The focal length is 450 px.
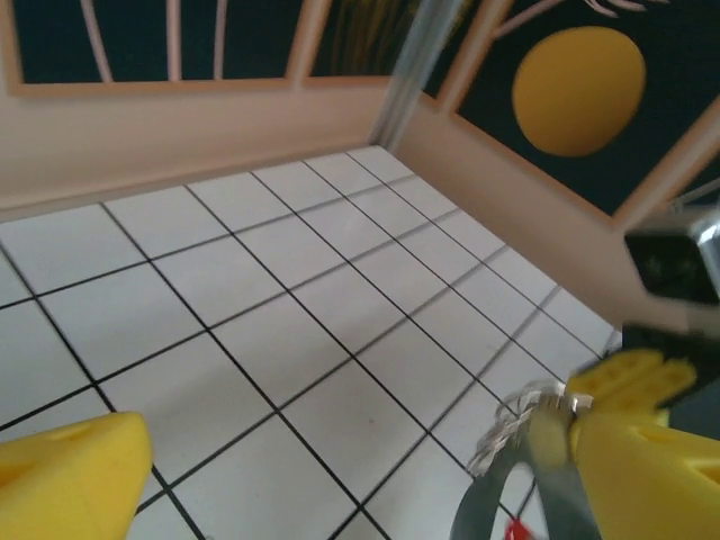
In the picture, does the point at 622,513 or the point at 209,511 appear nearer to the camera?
the point at 622,513

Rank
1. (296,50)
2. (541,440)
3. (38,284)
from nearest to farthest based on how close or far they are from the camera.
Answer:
(541,440) → (38,284) → (296,50)

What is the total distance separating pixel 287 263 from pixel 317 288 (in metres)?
0.047

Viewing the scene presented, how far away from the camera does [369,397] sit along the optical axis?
1.366 ft

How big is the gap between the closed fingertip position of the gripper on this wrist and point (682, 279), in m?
0.200

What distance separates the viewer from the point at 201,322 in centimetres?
41.1

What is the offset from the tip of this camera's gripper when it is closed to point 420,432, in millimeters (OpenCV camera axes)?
(56, 113, 314)

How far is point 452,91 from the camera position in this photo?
0.763 meters

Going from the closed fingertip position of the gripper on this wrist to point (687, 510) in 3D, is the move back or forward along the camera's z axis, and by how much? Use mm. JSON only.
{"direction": "back", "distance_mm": 30}

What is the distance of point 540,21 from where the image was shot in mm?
652

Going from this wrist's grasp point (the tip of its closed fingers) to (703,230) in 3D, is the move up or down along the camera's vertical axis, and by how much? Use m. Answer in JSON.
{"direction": "up", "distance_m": 0.053}

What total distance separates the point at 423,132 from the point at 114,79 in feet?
1.741

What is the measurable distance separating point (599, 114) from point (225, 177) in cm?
53.7

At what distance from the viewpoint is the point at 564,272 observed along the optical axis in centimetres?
73.1

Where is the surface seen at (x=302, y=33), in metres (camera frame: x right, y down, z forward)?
(-0.072, -0.310, 0.573)

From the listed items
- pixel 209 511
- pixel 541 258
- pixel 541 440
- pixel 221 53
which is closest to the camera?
pixel 541 440

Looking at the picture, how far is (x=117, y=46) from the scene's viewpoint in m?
0.423

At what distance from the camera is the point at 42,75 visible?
39.3 cm

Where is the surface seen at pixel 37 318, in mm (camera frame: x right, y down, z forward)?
(-259, 38, 357)

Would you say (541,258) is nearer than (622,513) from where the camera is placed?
No

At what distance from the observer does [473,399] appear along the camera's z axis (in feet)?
1.506

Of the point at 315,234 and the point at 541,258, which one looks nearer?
the point at 315,234

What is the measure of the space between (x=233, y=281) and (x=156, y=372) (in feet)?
0.417

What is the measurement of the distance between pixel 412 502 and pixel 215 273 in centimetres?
28.3

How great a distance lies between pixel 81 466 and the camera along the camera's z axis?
0.073 meters

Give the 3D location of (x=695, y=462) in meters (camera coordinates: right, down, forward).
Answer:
(0.054, 0.030, 0.070)

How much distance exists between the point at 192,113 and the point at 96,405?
0.356m
